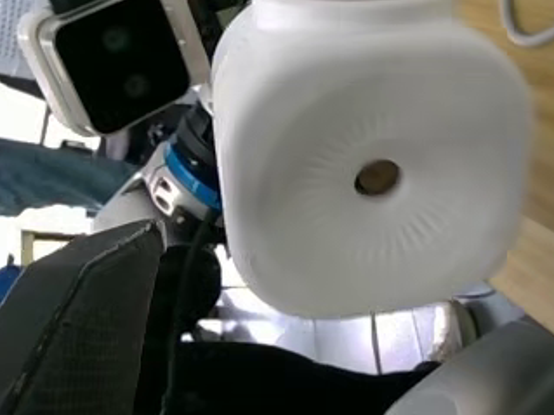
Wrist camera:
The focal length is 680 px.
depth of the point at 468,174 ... 117 millimeters
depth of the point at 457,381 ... 537 millimeters
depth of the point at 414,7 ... 101 millimeters
